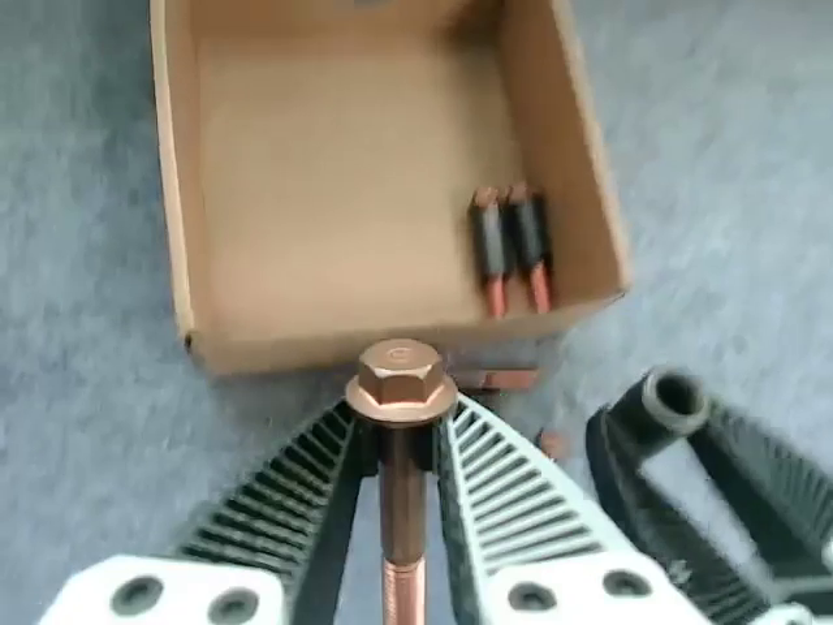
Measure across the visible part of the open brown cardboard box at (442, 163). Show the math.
Physical span ≈ 18.2 cm
Opposite edges: (162, 190), (603, 149)
Span in pixels = sqrt((603 - 162)^2 + (190 - 149)^2) = 443 px
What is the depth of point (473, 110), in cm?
31.8
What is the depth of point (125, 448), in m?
0.249
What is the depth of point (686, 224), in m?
0.324
